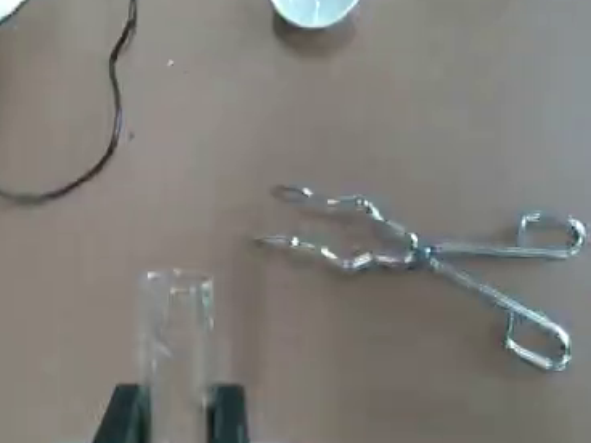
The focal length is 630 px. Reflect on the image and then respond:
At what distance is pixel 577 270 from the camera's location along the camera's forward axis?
477mm

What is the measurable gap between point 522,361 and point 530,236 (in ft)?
0.298

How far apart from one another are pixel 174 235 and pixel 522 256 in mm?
253

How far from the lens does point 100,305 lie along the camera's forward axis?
0.428 m

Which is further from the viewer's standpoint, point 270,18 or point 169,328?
point 270,18

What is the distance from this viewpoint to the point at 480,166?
49.1 cm

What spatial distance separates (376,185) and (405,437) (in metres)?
0.178

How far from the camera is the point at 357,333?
1.459 feet

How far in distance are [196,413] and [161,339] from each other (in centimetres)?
26.2

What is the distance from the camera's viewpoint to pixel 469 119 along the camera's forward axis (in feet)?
1.644

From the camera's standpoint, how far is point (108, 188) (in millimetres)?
452

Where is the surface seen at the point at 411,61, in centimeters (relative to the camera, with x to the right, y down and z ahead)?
(9.1, -12.7, 51.0)

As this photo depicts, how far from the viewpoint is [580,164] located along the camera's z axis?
0.501 metres

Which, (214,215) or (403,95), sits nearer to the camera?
(214,215)

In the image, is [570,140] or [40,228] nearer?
[40,228]

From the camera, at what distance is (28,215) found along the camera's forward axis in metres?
0.439

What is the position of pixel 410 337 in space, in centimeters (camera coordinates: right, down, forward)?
(7.8, 8.1, 44.9)
